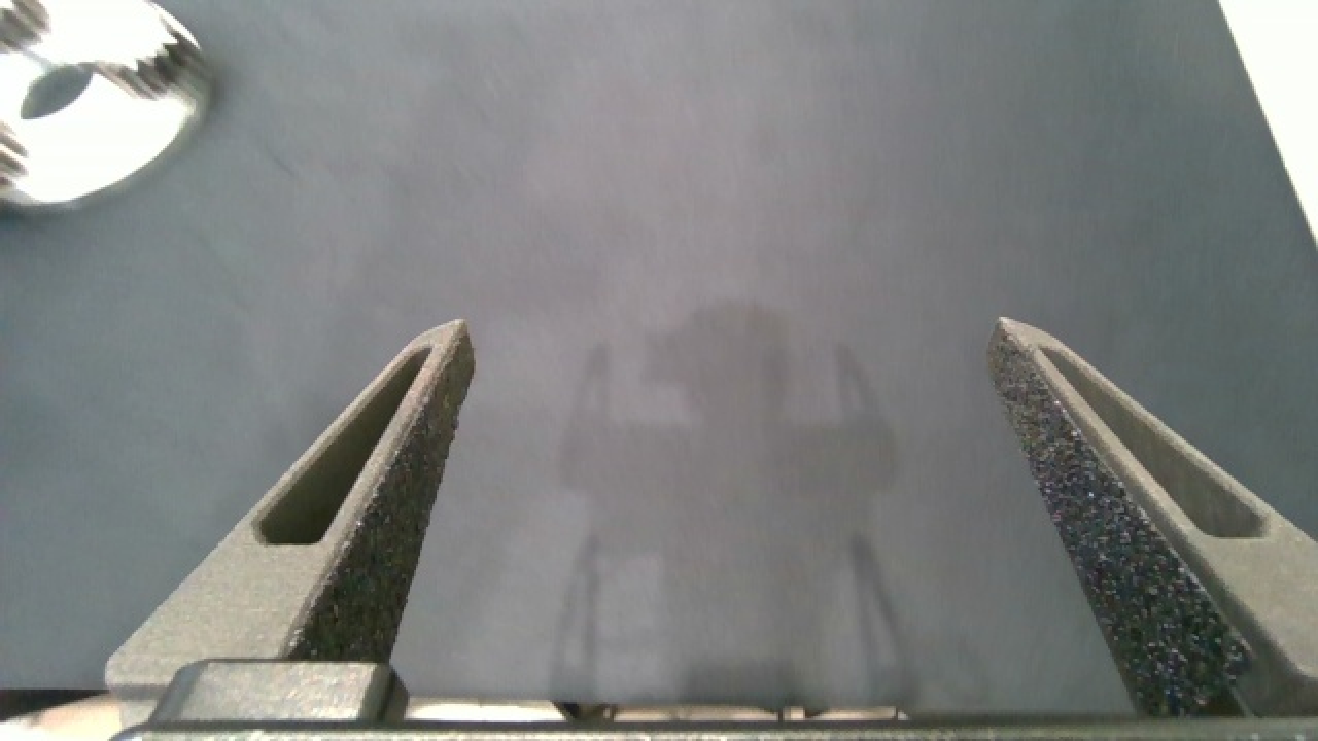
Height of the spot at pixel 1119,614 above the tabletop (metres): 0.176
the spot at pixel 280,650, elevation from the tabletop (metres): 0.200
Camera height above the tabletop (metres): 0.270
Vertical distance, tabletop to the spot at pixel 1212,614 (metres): 0.192
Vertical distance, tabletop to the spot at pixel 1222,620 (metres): 0.193
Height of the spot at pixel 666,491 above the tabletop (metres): 0.000
